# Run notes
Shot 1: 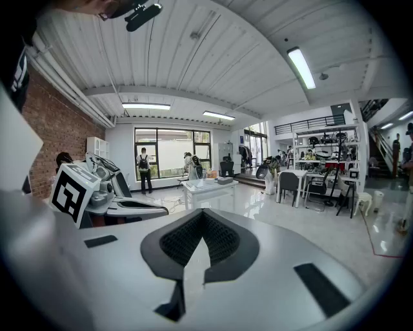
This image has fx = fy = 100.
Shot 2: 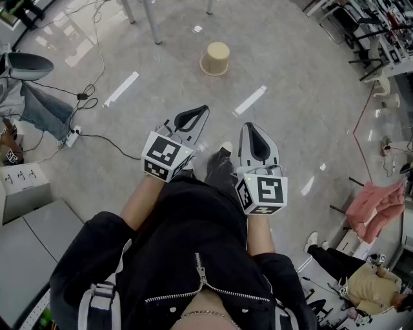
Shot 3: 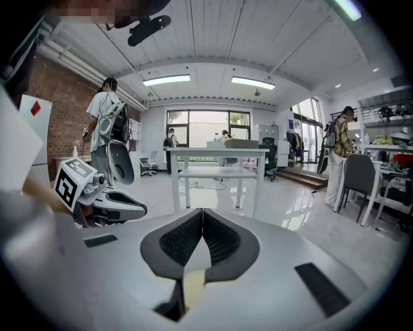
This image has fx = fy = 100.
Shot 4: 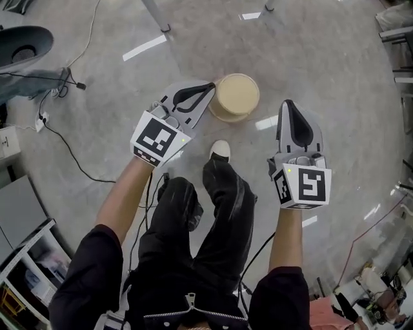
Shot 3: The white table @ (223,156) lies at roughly 0.7 m from the camera.
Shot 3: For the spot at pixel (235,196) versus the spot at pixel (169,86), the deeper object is the spot at pixel (169,86).
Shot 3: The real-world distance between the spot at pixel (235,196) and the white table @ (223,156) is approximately 1.2 m.
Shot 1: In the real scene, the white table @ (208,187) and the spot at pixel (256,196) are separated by 2.1 m, point to point.
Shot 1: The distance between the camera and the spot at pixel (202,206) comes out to 2.3 m.
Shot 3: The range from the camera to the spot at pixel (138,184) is 2.1 m.
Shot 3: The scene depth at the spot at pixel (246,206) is 1.3 m.
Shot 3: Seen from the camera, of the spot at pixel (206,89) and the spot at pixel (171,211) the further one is the spot at pixel (206,89).
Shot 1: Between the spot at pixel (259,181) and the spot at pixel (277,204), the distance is 1.8 m.
